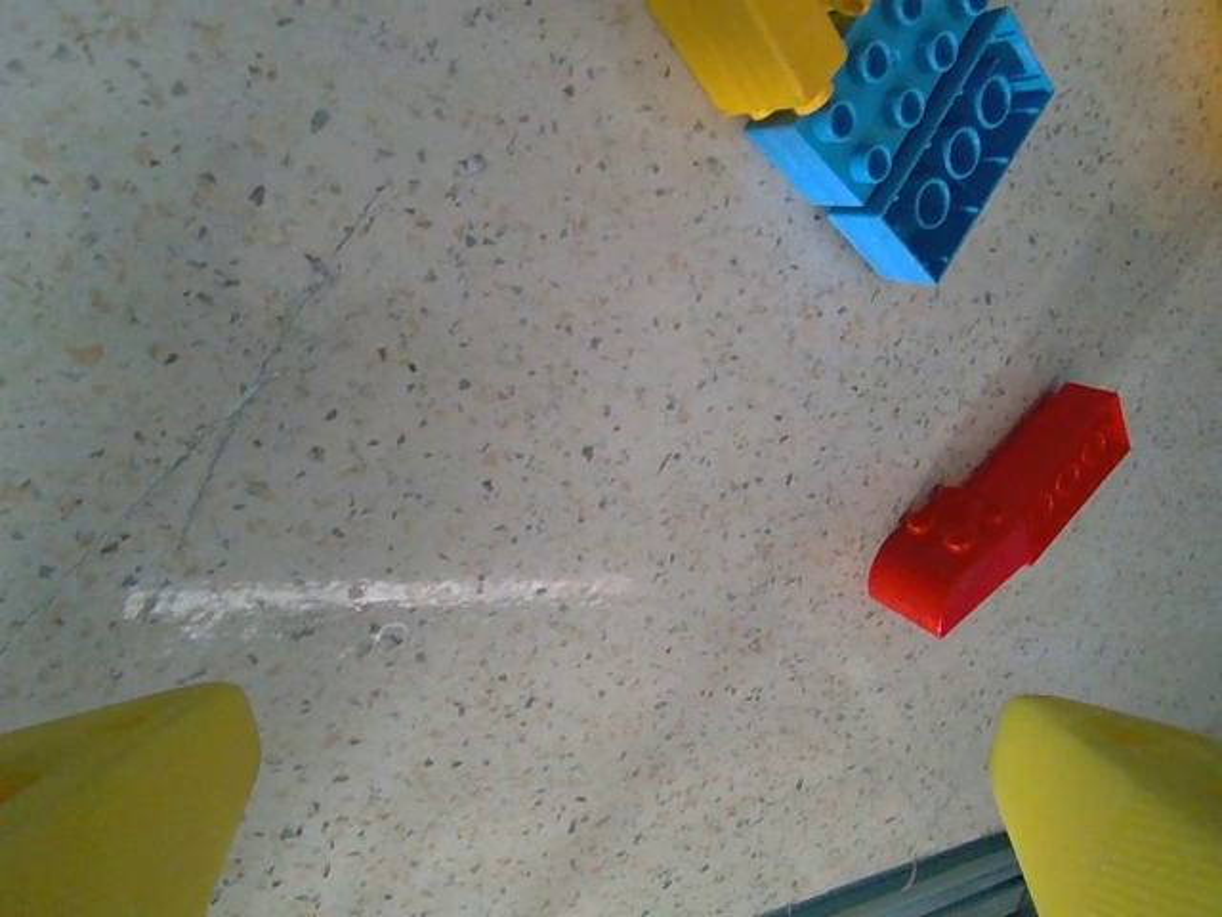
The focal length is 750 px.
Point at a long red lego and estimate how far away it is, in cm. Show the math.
Pixel: (951, 553)
Opposite edges: (974, 472), (1041, 550)
Apparent size = sqrt((1041 - 974)**2 + (550 - 472)**2) = 103 px
Real size ~ 3.7 cm
Depth = focal length * real size / apparent size = 750 * 3.7 / 103 = 26.9 cm
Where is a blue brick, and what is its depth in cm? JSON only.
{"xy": [986, 104], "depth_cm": 20.1}
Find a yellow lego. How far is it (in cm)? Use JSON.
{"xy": [760, 56], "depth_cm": 15.5}
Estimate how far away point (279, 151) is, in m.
0.142
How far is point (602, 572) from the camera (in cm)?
21.0
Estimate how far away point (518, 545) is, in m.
0.194
